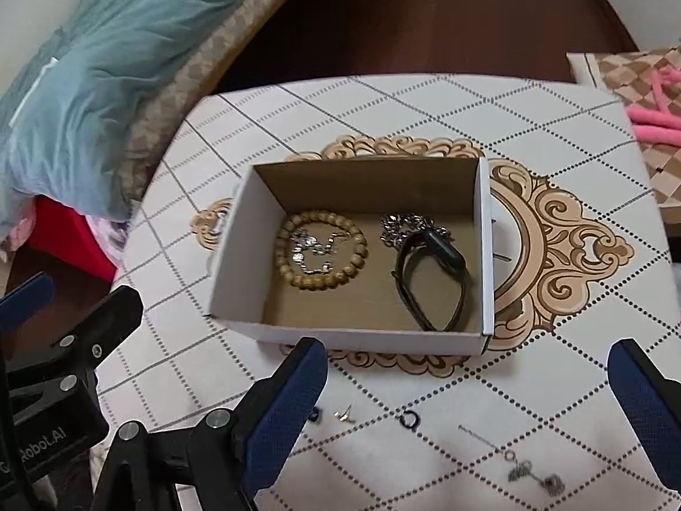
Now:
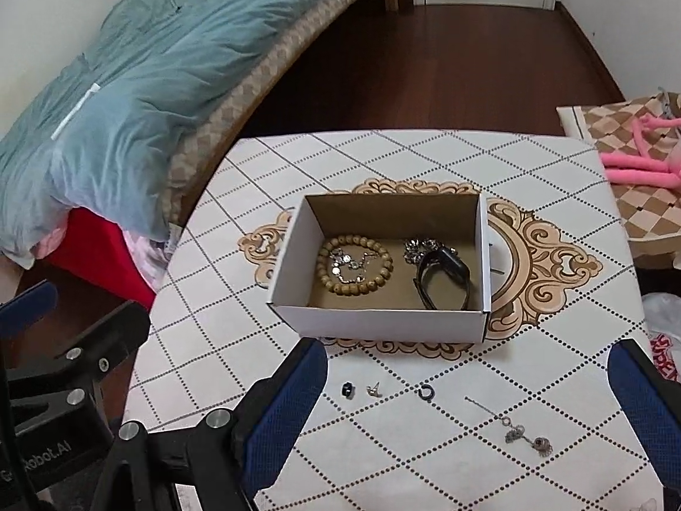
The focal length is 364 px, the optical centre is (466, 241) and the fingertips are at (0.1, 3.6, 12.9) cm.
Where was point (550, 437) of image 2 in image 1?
[563, 473]
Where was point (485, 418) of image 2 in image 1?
[484, 452]
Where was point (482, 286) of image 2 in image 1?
[482, 278]
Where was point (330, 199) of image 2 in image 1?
[287, 168]
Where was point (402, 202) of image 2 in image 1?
[379, 169]
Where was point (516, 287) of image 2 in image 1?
[526, 279]
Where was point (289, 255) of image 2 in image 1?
[232, 244]
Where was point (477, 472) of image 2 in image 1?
out of view
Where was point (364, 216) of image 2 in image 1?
[332, 186]
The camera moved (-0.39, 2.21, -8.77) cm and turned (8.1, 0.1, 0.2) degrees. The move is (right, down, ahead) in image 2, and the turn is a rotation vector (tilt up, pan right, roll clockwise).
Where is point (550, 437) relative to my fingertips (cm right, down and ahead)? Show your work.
In image 1: (563, 473)
Lens distortion: too large to triangulate
Depth by eye: about 27.2 cm
Right of the camera: about 7.2 cm
Down from the camera: about 16.7 cm
Offset = (right, down, depth) - fingertips = (7.2, 16.7, 27.2) - (0.1, 3.6, 12.9) = (7.1, 13.1, 14.3) cm
Between the fingers? no
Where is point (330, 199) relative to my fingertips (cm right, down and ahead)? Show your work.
In image 1: (287, 168)
Lens distortion: too large to triangulate
Depth by eye: about 33.7 cm
Right of the camera: about -13.3 cm
Down from the camera: about -4.1 cm
Offset = (right, down, depth) - fingertips = (-13.3, -4.1, 33.7) - (0.1, 3.6, 12.9) = (-13.4, -7.7, 20.8) cm
Between the fingers? no
